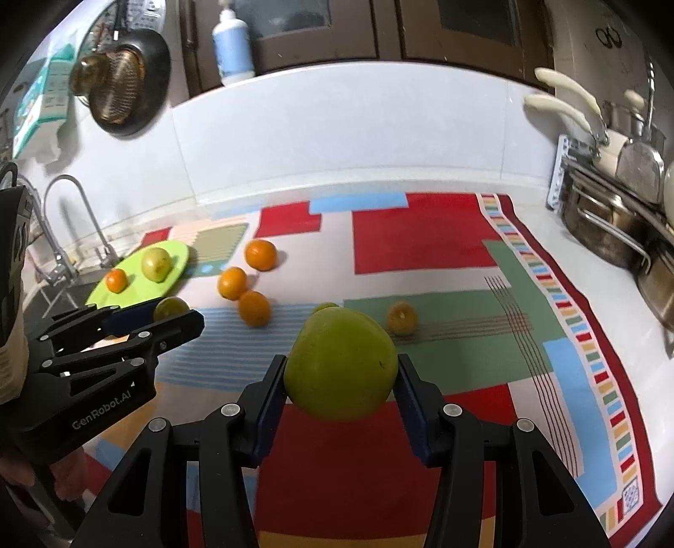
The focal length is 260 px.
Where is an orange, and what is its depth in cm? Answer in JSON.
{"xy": [253, 305], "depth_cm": 22.6}
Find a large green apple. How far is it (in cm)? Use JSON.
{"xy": [342, 360], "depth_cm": 8.8}
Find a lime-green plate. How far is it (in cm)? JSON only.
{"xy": [141, 290], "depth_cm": 30.1}
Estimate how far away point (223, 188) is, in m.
0.41
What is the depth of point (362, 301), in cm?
25.0
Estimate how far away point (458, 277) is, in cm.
26.2
